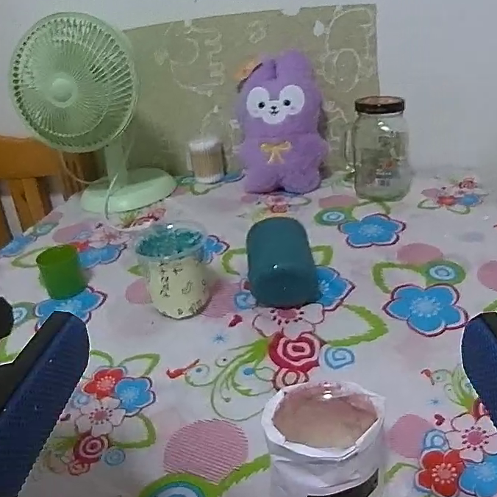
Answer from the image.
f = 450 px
From the camera's view, does putting your hand on the right side of the white paper-wrapped cup at (328, 484) and pushing move the white paper-wrapped cup at (328, 484) toward the green fan at (75, 82)?
(A) yes
(B) no
Answer: (A) yes
Suppose the white paper-wrapped cup at (328, 484) is pushed on its right side, camera view. Does it slide toward the green fan at (75, 82)?
(A) no
(B) yes
Answer: (B) yes
If you need the longer item, which of the purple plush toy at (279, 109) or the white paper-wrapped cup at (328, 484) should you not choose?
(A) the purple plush toy
(B) the white paper-wrapped cup
Answer: (B) the white paper-wrapped cup
To bring the camera into contact with one of the purple plush toy at (279, 109) or the white paper-wrapped cup at (328, 484), which needs more travel?
(A) the white paper-wrapped cup
(B) the purple plush toy
Answer: (B) the purple plush toy
If someone wrongly assumed the white paper-wrapped cup at (328, 484) and the green fan at (75, 82) were equally far from the camera, would they underestimate or overestimate how big the green fan at (75, 82) is compared with the white paper-wrapped cup at (328, 484)?
(A) underestimate
(B) overestimate
Answer: (A) underestimate
